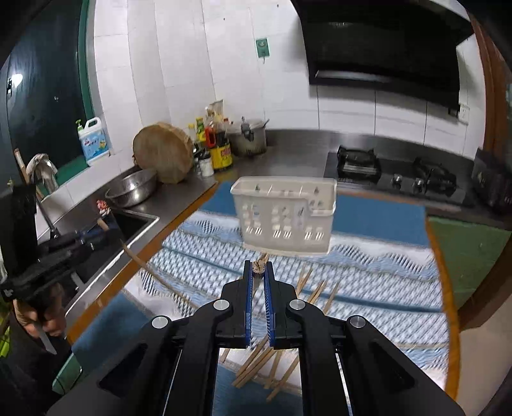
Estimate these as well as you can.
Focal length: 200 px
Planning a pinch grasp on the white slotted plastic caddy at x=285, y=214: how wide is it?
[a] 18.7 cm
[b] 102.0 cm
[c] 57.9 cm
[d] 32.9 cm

a

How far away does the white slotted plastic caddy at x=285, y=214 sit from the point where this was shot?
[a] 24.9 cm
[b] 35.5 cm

b

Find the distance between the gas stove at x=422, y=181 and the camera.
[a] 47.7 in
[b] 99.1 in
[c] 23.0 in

c

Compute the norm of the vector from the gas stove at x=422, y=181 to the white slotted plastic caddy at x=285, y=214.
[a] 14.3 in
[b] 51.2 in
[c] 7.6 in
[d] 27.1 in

d

